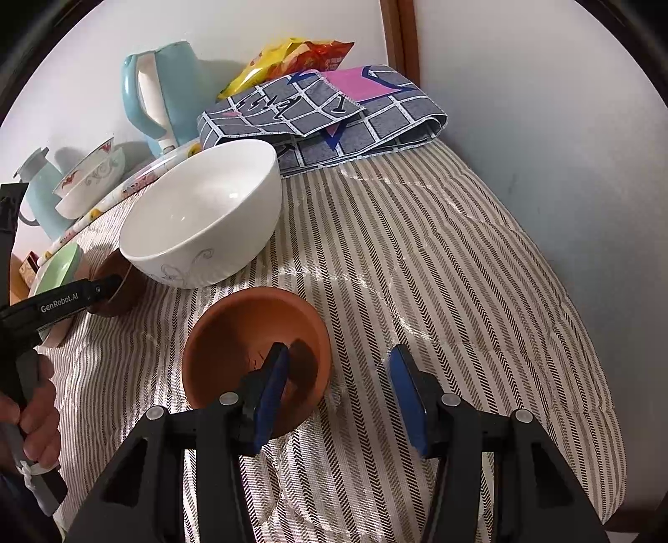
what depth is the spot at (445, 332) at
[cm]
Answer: About 12.9 cm
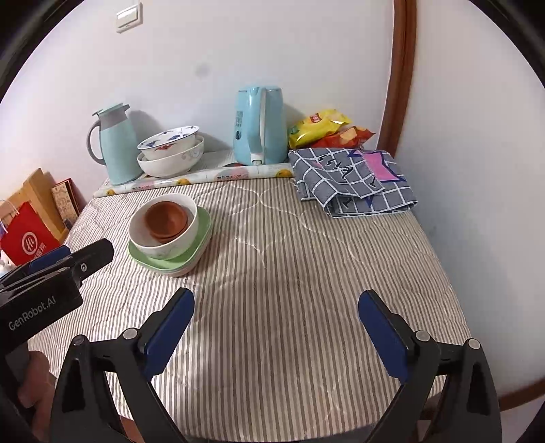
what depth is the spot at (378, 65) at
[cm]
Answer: About 44.4 cm
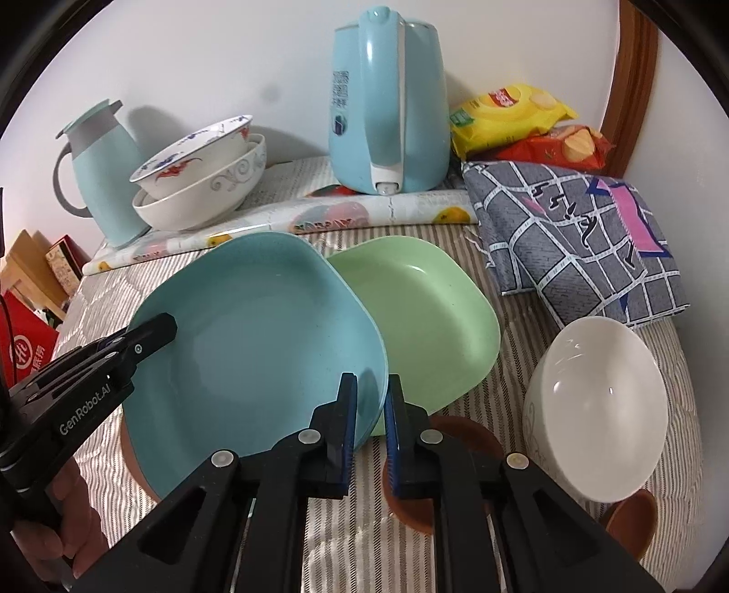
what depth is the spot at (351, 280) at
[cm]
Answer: About 23.4 cm
